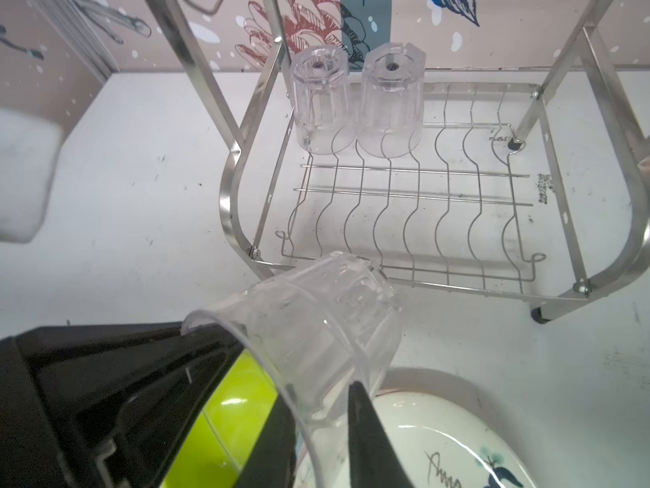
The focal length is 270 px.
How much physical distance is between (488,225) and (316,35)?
43.8cm

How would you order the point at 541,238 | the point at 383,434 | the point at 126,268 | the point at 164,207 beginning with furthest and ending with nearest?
the point at 164,207, the point at 126,268, the point at 541,238, the point at 383,434

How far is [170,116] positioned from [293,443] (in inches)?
23.45

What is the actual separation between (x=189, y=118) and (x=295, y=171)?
0.251 m

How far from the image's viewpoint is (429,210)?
1.205ft

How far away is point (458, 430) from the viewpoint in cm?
24.2

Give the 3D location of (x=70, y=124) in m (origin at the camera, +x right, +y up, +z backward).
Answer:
(-0.554, 0.243, -0.585)

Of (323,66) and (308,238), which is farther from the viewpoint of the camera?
(308,238)

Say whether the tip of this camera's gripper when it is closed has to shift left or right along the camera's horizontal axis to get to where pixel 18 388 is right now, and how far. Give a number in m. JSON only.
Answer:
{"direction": "left", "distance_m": 0.086}

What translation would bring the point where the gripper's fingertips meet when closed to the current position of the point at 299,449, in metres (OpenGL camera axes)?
(-0.020, -0.112, -0.137)

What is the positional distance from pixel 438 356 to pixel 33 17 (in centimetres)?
86.8

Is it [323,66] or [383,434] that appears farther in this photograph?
[323,66]

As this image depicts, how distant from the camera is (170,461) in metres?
0.109

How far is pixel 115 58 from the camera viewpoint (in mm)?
612

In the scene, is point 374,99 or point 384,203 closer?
point 374,99

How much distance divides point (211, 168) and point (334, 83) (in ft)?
0.835

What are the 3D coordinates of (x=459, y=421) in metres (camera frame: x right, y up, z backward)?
(0.117, -0.145, -0.243)

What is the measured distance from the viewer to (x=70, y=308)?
37.4cm

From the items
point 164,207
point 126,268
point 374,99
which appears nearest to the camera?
point 374,99

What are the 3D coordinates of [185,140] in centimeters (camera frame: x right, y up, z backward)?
(-25.0, 17.3, -48.4)

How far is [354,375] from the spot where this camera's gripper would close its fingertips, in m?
0.022

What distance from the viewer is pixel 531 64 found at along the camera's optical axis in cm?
47.7

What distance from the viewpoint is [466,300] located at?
0.317 meters

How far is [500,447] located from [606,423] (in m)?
0.120

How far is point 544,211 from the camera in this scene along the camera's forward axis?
0.349 m

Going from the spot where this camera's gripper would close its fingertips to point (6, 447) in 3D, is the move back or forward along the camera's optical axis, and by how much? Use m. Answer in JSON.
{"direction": "back", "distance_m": 0.030}

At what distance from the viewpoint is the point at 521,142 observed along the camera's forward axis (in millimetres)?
382
